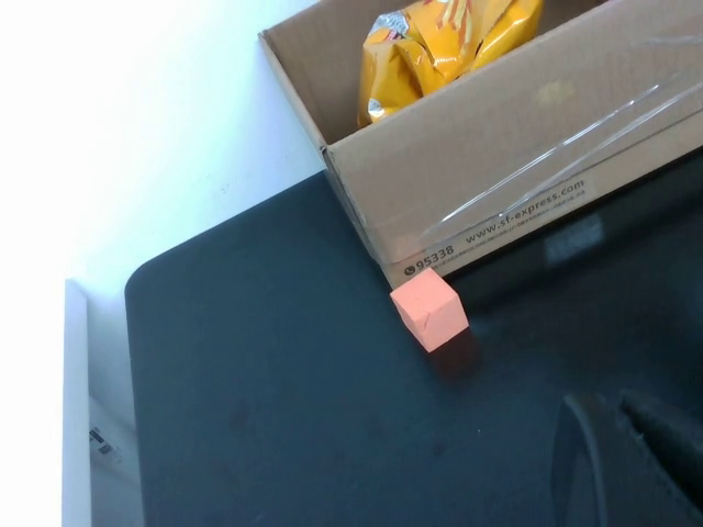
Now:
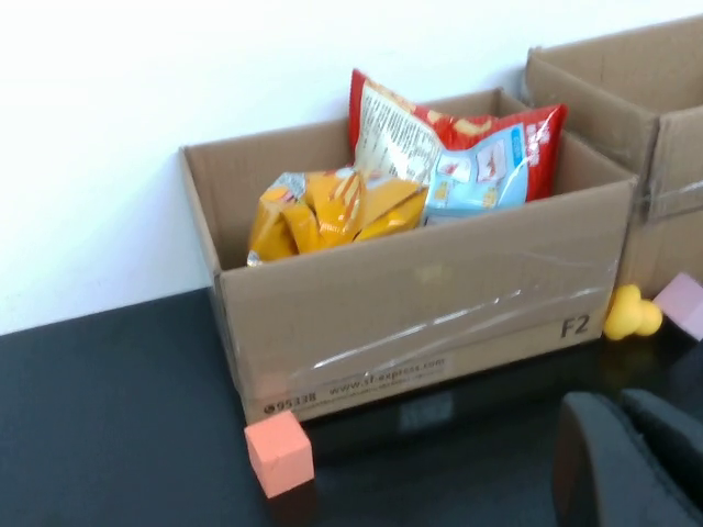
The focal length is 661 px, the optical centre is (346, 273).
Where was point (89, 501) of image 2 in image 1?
[268, 384]
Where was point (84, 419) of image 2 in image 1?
[244, 315]
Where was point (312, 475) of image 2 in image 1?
[467, 324]
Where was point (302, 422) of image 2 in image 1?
[445, 276]
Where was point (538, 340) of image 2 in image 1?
[687, 136]
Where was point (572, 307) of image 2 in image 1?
out of view
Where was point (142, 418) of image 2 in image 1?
[294, 304]
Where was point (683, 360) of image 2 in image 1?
out of view
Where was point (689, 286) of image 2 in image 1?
out of view
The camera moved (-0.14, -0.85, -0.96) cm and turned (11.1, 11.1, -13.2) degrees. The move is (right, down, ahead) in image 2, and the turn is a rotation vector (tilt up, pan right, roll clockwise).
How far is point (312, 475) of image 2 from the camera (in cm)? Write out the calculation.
Same point in image 1: (467, 324)
Lens distortion: small
With the camera's turn undone = (467, 324) rotated by (-11.1, -11.1, 13.2) degrees = (310, 466)
Shift in y = 466 - 475 = -9 px, too small to triangulate
Estimated depth ≈ 46.6 cm
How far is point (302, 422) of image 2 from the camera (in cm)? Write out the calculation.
Same point in image 1: (445, 276)
Lens distortion: small
With the camera's turn undone = (445, 276) rotated by (-11.1, -11.1, 13.2) degrees = (299, 413)
Shift in y = 413 - 422 = -9 px, too small to triangulate
Estimated depth ≈ 51.4 cm
